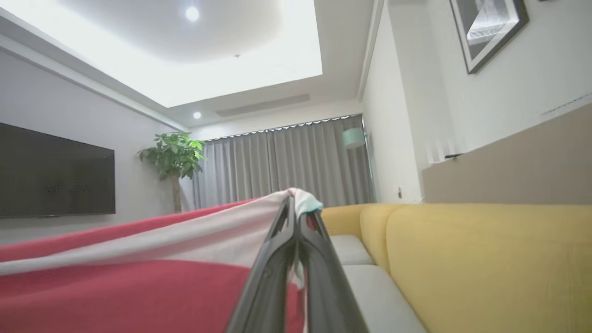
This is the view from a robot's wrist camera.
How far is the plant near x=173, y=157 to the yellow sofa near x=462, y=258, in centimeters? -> 327.0 centimeters
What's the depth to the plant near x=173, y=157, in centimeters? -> 302.7 centimeters
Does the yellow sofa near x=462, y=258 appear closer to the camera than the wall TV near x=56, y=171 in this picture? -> yes
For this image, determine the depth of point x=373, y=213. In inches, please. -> 68.8 inches
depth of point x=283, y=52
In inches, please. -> 97.1 inches
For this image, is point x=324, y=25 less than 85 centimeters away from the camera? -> no
